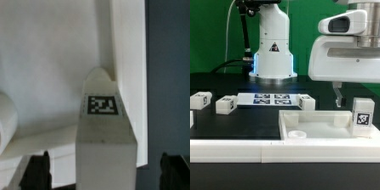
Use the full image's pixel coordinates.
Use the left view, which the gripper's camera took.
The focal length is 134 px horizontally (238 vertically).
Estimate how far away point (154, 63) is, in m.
0.153
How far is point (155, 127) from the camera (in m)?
0.168
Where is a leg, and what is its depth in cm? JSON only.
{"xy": [105, 127], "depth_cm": 7.5}
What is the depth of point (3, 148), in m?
0.140
